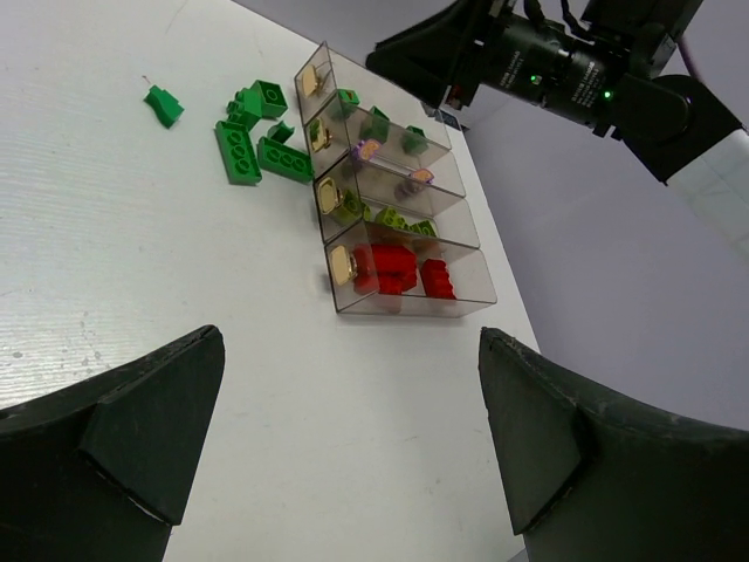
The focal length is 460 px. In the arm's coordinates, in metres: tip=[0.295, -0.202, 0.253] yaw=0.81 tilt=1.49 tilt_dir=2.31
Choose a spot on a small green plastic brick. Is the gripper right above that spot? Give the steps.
Small green plastic brick: pixel (240, 163)
Going straight down, the gripper lands at: (111, 458)
Gap right in the image ≈ 0.032 m
Gap up in the image ≈ 0.283 m
Image right, in the arm's axes = (cos(yaw), sin(yaw)) = (cos(0.81), sin(0.81)) = (0.689, 0.724)
Image up, in the arm's axes = (-sin(yaw), cos(yaw)) = (-0.724, 0.689)
Move = gap right × image right + gap up × image up = 0.032 × (0.689, 0.724) + 0.283 × (-0.724, 0.689) = (-0.183, 0.218) m
Target = tip + move = (0.295, -0.202) + (-0.183, 0.218) = (0.112, 0.016) m
Distance to move = √((-0.183)² + 0.218²) = 0.285 m
Lined up (within 0.02 m)? 0.285 ≥ 0.02, so no
